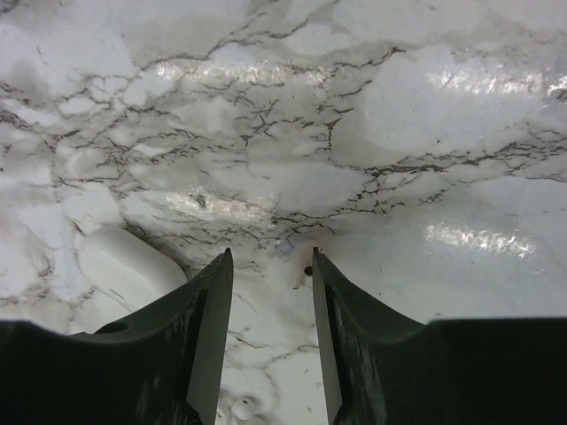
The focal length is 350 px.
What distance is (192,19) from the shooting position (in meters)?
0.158

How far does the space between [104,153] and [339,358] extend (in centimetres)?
17.6

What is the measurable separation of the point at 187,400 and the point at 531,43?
0.164 meters

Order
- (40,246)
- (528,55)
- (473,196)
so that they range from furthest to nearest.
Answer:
1. (40,246)
2. (473,196)
3. (528,55)

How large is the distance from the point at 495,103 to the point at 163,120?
0.152 metres

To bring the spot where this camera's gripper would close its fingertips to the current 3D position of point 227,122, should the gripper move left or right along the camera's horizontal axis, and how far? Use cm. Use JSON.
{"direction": "left", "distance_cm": 2.2}

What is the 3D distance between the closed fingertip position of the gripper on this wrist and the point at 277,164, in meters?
0.048

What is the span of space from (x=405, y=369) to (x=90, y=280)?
19.7 centimetres

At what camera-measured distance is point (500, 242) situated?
152 mm

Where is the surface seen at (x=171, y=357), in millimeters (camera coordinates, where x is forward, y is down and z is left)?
(71, 29, 23)

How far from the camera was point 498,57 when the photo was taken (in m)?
0.132

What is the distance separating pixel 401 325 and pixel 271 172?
0.369ft

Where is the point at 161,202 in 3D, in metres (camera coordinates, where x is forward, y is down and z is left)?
(0.193, -0.007, 0.069)

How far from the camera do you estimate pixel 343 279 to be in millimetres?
109

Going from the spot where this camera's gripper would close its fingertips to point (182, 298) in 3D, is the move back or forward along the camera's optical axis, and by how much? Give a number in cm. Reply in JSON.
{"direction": "back", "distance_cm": 5.5}

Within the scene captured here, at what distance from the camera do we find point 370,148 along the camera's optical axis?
0.508 ft

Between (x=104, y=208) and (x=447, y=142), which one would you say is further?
(x=104, y=208)

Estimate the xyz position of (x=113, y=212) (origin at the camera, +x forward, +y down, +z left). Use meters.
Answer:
(0.204, -0.001, 0.102)

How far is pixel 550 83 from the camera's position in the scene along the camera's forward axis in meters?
0.130

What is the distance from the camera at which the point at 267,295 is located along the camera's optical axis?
0.636 feet

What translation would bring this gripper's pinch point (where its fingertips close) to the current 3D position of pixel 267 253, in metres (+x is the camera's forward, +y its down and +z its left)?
(0.036, 0.001, 0.003)

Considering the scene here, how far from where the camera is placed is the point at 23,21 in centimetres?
18.1

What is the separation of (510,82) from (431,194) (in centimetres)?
5.2

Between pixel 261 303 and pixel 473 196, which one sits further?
pixel 261 303

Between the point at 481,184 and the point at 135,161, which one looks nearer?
the point at 481,184

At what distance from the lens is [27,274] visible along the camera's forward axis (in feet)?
0.794

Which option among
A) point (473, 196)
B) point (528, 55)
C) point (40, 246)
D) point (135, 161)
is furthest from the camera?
point (40, 246)
